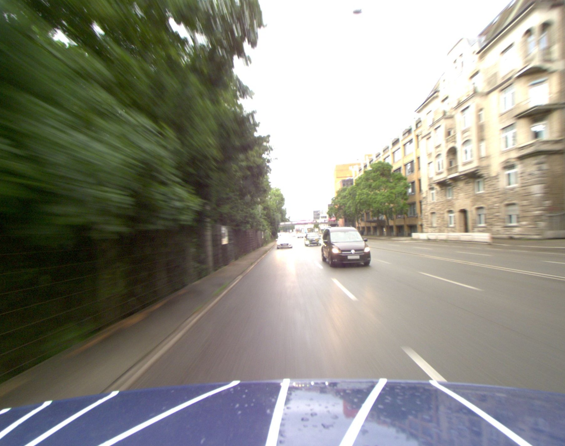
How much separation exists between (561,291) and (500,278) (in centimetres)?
197

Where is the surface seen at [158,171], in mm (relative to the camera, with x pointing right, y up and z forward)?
(-1870, 763, 4389)

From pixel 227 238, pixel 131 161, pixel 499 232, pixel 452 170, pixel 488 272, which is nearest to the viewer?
pixel 131 161

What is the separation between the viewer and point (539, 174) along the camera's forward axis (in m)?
21.8

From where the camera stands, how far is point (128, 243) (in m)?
6.68

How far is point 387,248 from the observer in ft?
74.3

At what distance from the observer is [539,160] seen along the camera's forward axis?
21.8 metres

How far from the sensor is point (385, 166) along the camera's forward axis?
52.8 m

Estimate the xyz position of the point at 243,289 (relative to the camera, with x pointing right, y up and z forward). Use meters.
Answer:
(-1.22, -2.09, 8.84)

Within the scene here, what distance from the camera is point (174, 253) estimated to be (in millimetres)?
8151

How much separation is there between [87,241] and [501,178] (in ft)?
104

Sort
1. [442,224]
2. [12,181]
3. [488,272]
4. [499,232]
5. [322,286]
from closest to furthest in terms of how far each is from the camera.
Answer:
1. [12,181]
2. [322,286]
3. [488,272]
4. [499,232]
5. [442,224]

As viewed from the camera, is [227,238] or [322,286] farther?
[227,238]

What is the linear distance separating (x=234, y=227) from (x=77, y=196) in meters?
14.0

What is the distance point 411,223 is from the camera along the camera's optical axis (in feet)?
184

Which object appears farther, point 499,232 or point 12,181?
point 499,232

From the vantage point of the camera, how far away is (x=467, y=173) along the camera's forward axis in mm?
29028

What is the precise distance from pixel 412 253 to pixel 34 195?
18509 millimetres

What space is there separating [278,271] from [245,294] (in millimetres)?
4865

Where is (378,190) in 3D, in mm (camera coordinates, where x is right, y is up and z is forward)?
(17533, 5807, 52322)

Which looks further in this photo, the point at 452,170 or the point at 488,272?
the point at 452,170

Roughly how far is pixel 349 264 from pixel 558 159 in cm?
2069

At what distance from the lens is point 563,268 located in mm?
9726
